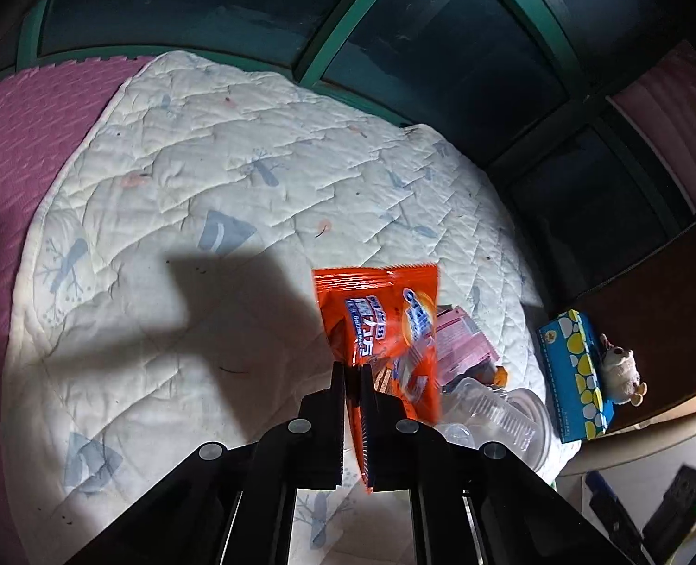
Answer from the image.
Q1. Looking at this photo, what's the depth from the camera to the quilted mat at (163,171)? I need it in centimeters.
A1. 19.8 centimeters

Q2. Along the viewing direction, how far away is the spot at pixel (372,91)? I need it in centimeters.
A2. 49.4 centimeters

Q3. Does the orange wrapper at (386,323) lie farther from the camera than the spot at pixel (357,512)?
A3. no

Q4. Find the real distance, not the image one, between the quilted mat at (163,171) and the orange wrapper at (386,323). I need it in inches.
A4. 8.8 inches

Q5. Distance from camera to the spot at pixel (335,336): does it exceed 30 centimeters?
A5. no

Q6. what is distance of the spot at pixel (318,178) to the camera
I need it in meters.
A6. 0.301 meters

